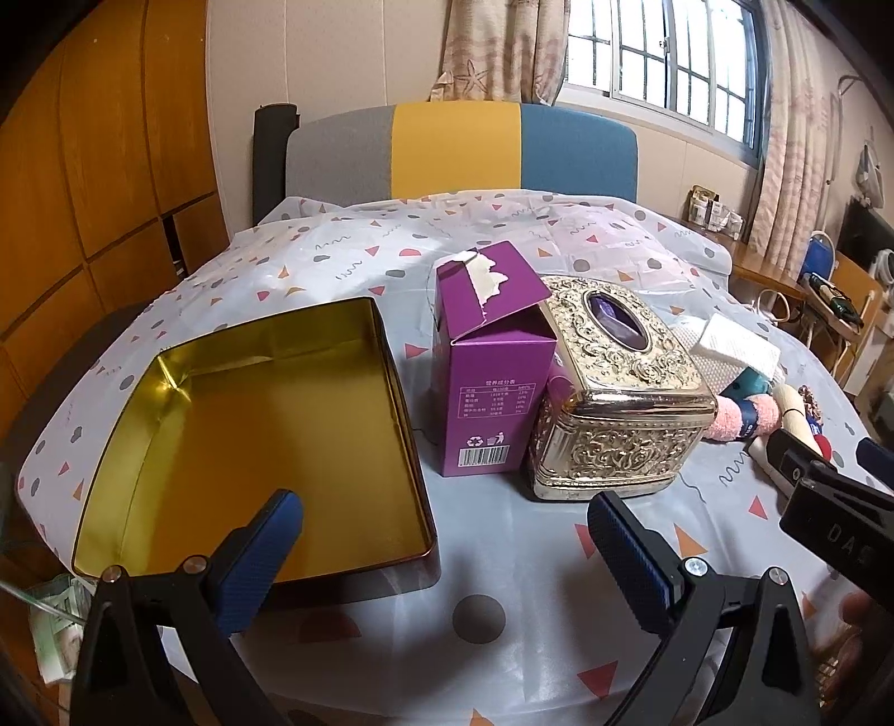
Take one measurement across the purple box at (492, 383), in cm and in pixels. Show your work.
True size: about 16.2 cm
Opposite edges: (490, 473), (497, 243)
Size in the image = sqrt((497 - 490)^2 + (473 - 243)^2) = 230 px
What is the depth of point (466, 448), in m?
0.222
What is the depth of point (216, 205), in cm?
110.9
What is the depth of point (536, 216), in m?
0.710
